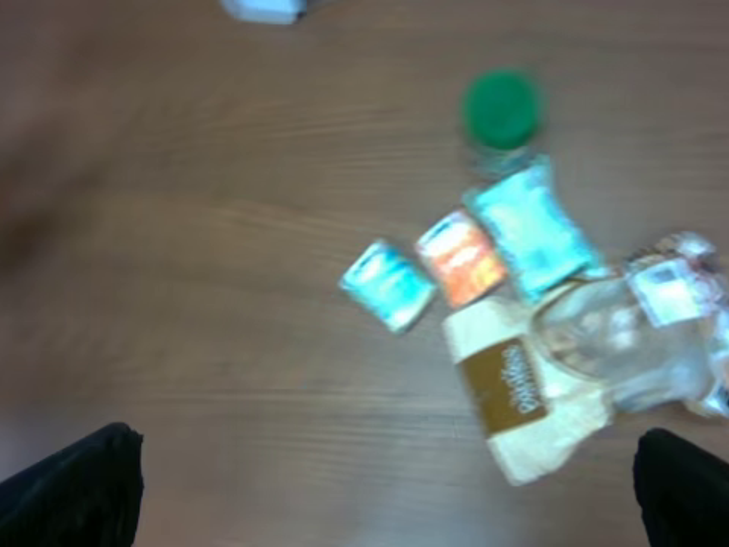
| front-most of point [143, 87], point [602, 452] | point [602, 452] |
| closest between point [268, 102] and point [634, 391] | point [634, 391] |
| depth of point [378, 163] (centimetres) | 50.2 |
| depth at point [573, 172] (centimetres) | 44.8 |
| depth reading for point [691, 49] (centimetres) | 44.0 |
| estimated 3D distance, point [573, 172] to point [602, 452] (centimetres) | 24.9 |
